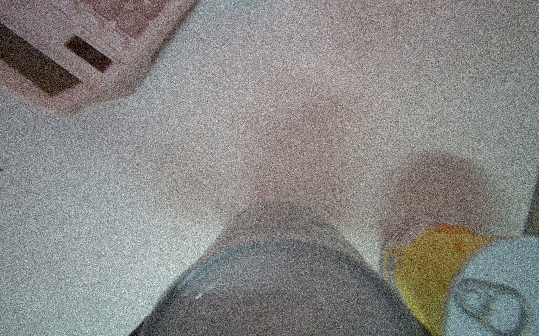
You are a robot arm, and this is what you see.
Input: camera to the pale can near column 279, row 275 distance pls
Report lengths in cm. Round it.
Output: 6cm.
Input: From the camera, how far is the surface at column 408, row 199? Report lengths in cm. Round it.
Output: 15cm.
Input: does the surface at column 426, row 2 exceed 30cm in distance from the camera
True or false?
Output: False.
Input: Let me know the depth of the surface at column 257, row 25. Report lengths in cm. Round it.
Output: 17cm.
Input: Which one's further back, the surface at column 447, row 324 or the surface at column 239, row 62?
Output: The surface at column 239, row 62.
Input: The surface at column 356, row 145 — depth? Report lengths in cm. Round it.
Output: 16cm.
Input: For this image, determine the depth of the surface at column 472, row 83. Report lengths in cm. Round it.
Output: 16cm.
